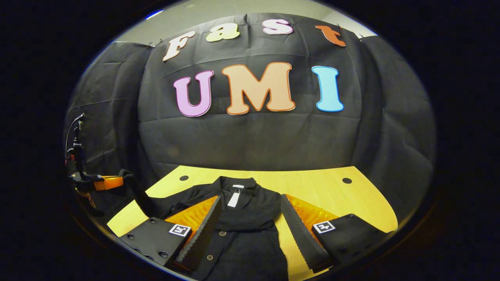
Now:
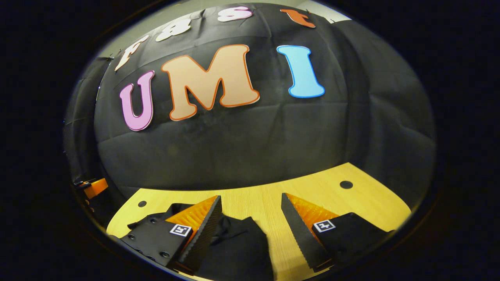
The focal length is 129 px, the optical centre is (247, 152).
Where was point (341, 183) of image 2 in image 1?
[343, 179]
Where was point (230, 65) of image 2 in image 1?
[277, 79]
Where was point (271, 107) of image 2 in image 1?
[302, 115]
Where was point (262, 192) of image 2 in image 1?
[285, 176]
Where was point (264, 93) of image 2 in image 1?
[298, 104]
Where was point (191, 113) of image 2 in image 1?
[244, 111]
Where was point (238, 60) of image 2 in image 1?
[283, 76]
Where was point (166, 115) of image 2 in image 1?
[222, 108]
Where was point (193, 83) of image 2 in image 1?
[248, 89]
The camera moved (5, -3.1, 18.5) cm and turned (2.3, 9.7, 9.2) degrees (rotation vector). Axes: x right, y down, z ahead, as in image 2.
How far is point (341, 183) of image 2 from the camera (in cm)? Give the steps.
Match in image 1: (343, 179)
Lens distortion: too large to triangulate
Estimated depth ≈ 37.6 cm
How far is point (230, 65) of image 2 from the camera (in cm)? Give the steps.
Match in image 1: (277, 79)
Lens distortion: too large to triangulate
Estimated depth ≈ 36.3 cm
